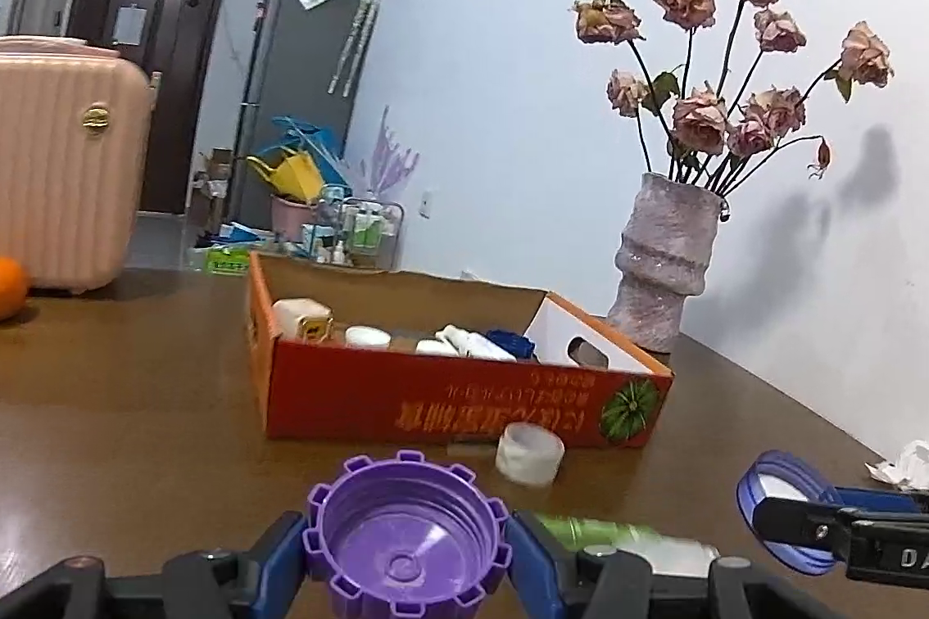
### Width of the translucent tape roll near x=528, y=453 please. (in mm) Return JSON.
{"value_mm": 44}

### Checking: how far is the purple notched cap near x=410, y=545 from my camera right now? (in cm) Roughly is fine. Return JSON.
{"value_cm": 14}

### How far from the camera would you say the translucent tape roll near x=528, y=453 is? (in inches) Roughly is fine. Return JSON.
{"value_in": 15}

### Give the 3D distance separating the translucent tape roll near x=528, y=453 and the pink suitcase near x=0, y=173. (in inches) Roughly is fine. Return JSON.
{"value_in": 20}

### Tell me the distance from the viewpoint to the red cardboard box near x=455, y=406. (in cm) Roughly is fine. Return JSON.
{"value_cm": 41}

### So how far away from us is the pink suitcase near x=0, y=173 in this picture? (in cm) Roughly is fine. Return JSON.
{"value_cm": 45}

